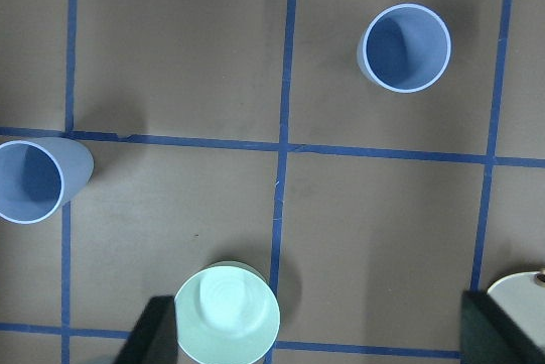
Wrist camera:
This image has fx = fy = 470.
the mint-green bowl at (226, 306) depth along approach from the fingertips (meters): 0.374
sideways and up-down TCP shift to the mint-green bowl (meters; use signs: + is right and down): (-0.080, 0.182)
